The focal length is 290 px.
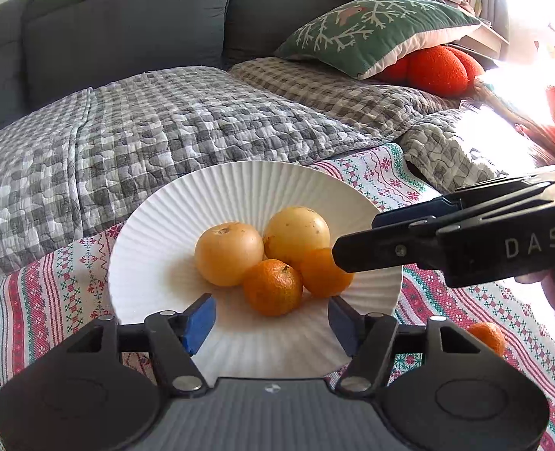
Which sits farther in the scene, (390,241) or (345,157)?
(345,157)

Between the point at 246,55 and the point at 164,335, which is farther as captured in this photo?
the point at 246,55

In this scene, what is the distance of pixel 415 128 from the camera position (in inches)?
13.96

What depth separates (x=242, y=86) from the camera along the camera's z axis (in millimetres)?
471

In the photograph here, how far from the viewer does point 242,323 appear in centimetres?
17.8

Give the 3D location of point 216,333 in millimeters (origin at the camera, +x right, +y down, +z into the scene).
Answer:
(-38, 67, 167)

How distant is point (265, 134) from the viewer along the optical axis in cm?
31.7

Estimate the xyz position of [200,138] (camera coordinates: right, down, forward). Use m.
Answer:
(-0.085, -0.097, 0.298)

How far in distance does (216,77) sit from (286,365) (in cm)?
58.1

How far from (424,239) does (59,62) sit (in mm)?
815

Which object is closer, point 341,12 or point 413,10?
point 413,10

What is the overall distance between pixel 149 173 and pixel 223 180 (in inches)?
3.24

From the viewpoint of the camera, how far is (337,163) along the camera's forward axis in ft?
1.011

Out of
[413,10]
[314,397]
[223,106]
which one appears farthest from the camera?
[413,10]

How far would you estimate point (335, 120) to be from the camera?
367 mm

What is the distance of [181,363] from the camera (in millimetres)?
69

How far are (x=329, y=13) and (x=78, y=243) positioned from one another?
2.087 feet

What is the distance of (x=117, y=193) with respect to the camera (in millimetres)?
256

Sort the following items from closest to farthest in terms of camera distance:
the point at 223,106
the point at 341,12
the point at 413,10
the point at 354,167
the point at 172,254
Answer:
the point at 172,254, the point at 354,167, the point at 223,106, the point at 413,10, the point at 341,12

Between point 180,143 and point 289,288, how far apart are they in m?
0.207

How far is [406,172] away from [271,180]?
0.193 metres

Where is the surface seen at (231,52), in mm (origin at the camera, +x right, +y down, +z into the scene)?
(-125, -482, 681)

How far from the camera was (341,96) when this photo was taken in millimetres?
432
